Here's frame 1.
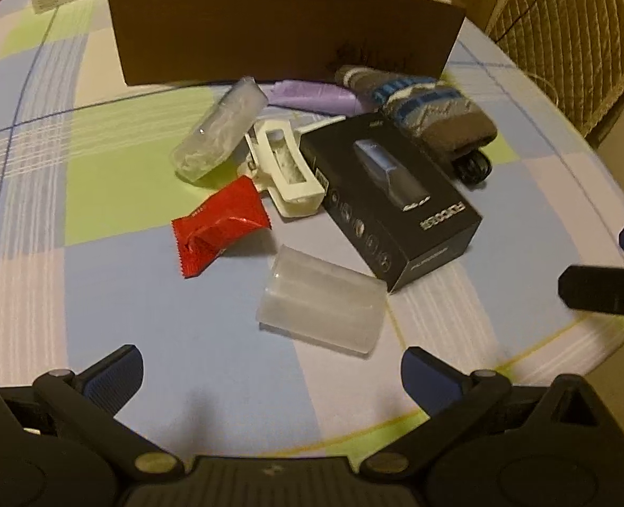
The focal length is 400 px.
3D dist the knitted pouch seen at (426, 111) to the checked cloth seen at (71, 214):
30 cm
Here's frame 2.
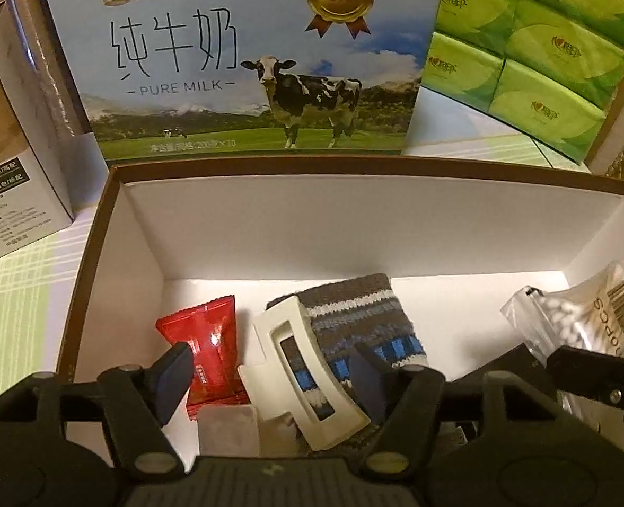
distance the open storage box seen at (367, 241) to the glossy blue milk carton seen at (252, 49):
15 cm
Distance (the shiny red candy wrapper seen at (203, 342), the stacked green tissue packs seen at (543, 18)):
42 cm
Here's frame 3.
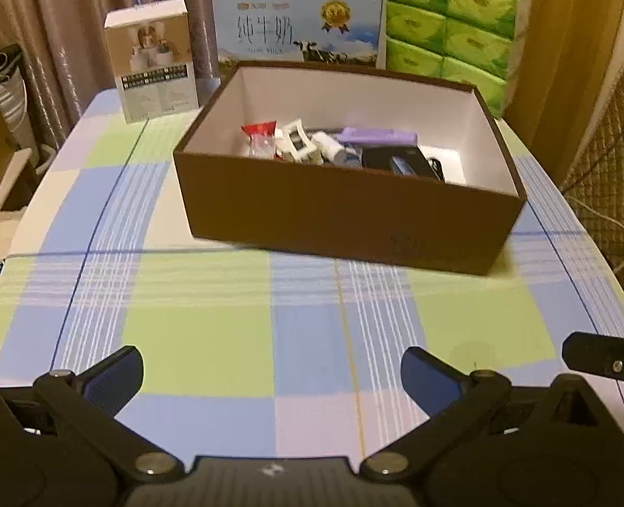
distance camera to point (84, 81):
135 cm
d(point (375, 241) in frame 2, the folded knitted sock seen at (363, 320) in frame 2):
5 cm
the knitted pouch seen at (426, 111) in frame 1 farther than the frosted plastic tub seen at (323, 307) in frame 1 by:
7 cm
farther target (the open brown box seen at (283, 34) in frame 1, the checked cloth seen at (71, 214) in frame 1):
the open brown box
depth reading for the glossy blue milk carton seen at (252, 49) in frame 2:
25 cm
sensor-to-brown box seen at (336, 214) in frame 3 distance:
38 cm
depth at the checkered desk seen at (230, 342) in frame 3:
35 cm
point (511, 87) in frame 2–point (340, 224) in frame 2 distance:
30 cm
